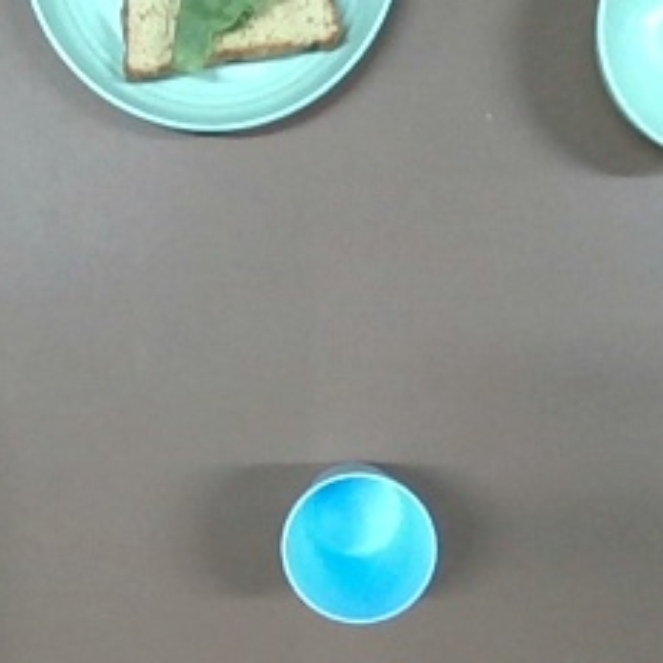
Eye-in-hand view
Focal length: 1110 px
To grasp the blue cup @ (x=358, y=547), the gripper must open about 8.3 centimeters.
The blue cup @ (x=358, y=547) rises 6.4 centimeters from the work surface.
